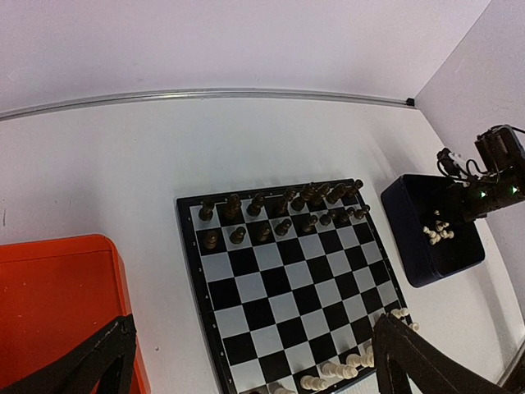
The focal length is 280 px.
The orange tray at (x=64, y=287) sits twenty-five centimetres from the camera.
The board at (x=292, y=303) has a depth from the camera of thirty-one centimetres.
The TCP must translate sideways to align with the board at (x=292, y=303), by four centimetres to the right.
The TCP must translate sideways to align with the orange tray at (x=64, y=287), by twenty-two centimetres to the left.
